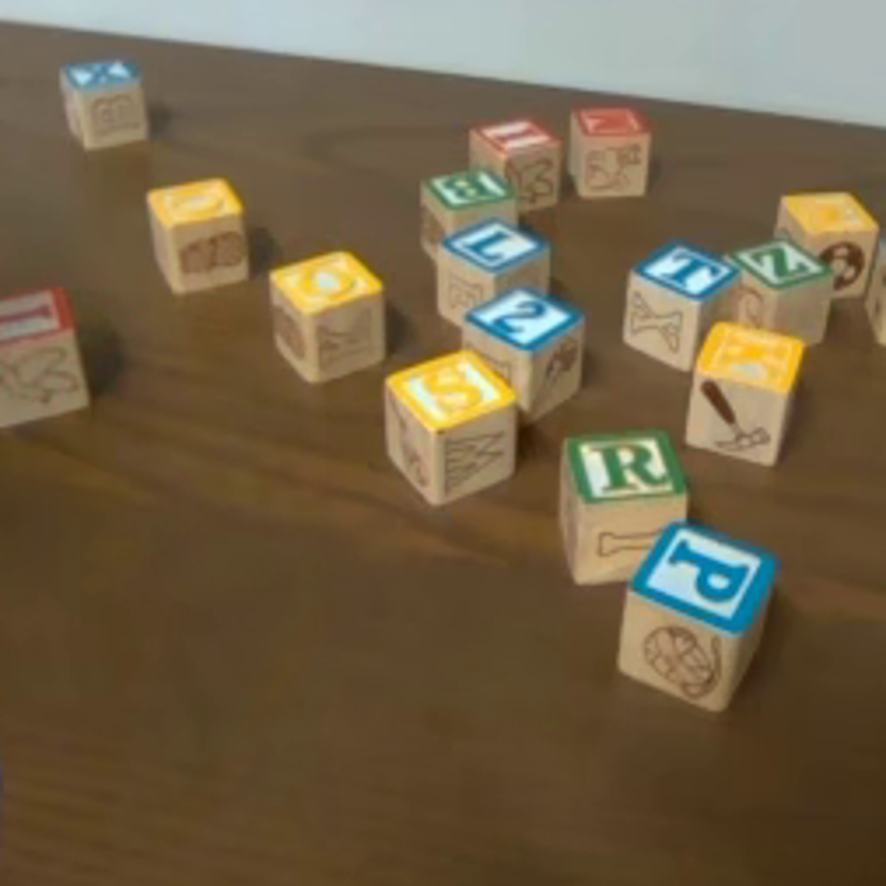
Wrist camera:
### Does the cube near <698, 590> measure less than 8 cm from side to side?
Yes

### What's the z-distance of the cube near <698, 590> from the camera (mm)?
The distance between the lens and the cube near <698, 590> is 277 mm.

